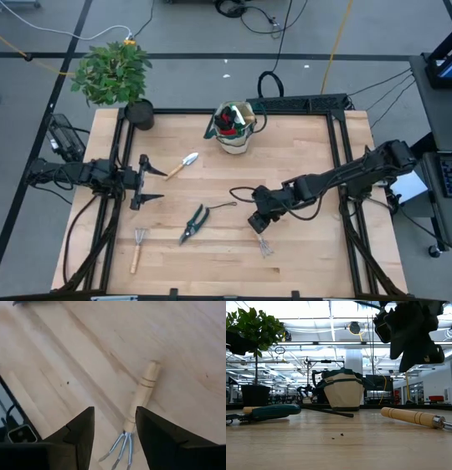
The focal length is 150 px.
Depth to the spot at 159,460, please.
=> 7.3 cm
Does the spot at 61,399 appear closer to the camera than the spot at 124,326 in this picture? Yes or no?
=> no
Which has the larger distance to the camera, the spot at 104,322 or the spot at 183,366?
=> the spot at 104,322
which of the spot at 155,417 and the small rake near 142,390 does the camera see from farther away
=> the small rake near 142,390
